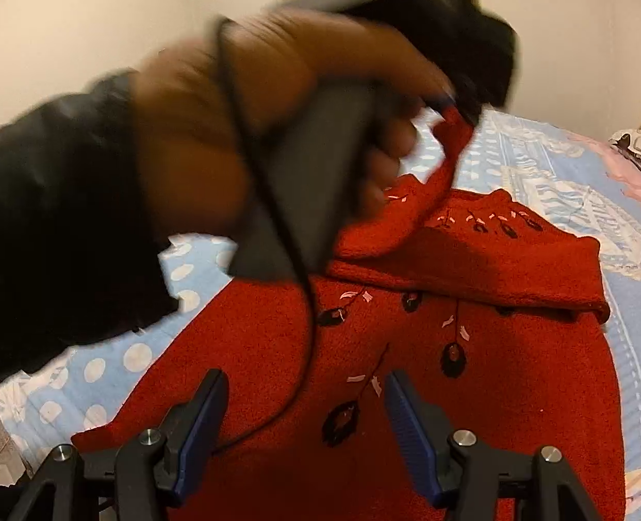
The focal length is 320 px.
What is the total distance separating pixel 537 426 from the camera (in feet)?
0.459

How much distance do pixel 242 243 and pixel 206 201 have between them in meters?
0.017

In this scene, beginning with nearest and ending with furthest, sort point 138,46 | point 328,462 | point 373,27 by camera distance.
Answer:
point 373,27
point 328,462
point 138,46

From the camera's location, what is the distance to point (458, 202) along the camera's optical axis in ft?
1.300

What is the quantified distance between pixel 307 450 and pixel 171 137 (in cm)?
17.3

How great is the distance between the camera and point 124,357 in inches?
9.65

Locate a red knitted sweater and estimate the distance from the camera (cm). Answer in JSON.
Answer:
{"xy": [372, 478], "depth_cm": 14.3}

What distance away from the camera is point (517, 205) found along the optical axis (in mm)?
380

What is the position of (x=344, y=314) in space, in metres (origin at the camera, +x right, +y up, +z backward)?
(0.019, -0.042, -0.248)

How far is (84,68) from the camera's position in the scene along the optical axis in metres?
1.455

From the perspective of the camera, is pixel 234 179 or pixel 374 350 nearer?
pixel 234 179

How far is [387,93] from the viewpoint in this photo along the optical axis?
0.114 metres

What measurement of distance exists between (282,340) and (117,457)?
0.180 meters

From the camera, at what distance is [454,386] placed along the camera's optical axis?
182 mm

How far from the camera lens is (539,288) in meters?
0.230

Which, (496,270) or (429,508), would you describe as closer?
(429,508)

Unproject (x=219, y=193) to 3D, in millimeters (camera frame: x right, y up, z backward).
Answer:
(-30, 21, -92)

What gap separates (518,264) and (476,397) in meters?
0.170

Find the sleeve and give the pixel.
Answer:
(446, 164)
